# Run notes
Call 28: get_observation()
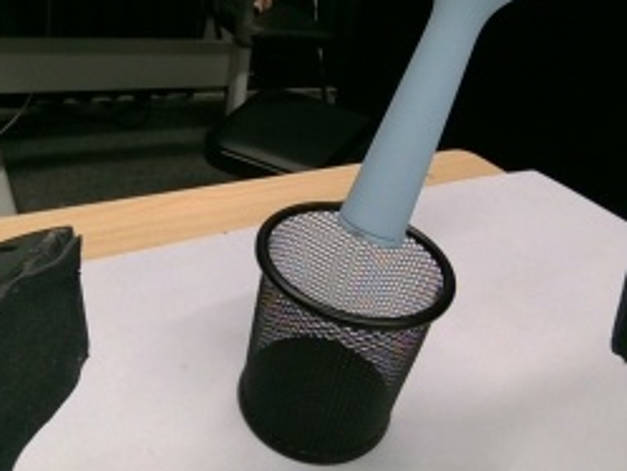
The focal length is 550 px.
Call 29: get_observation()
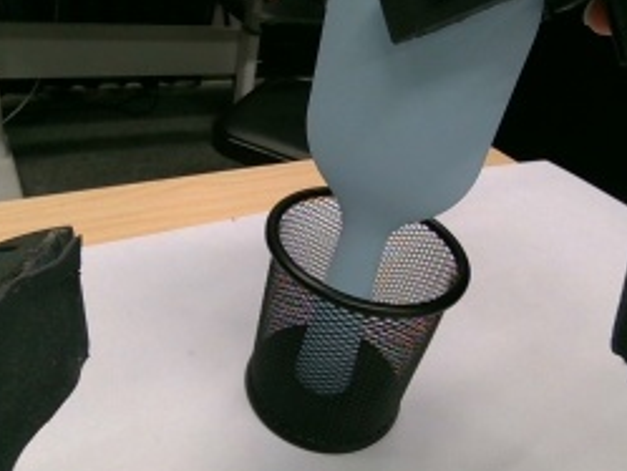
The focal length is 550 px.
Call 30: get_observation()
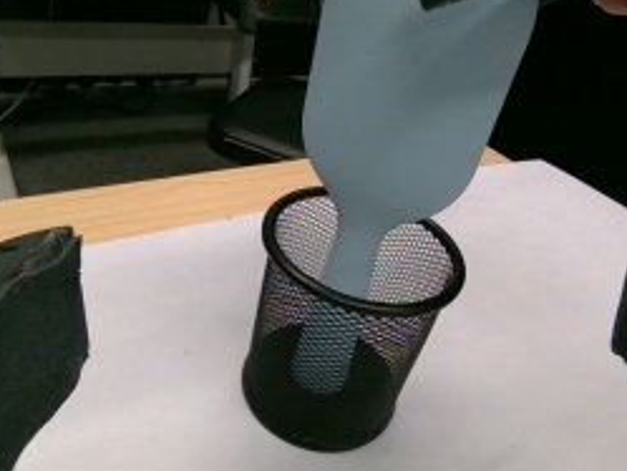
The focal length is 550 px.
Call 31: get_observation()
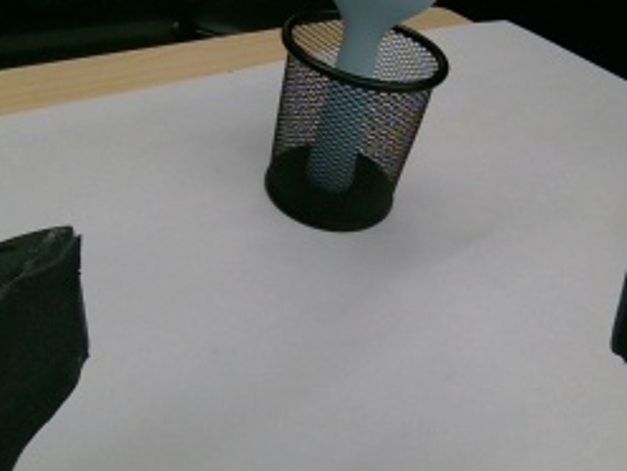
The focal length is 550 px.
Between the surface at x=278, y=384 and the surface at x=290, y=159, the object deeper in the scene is the surface at x=290, y=159.
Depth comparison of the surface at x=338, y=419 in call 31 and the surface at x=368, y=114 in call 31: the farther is the surface at x=368, y=114 in call 31.
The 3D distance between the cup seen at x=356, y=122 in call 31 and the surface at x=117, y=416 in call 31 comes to 0.18m.
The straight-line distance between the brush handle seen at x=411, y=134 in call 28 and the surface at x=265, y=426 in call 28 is 0.15m.
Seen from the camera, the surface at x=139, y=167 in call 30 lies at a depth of 1.69m.
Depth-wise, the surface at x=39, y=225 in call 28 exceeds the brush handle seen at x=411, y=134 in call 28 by 0.21m.
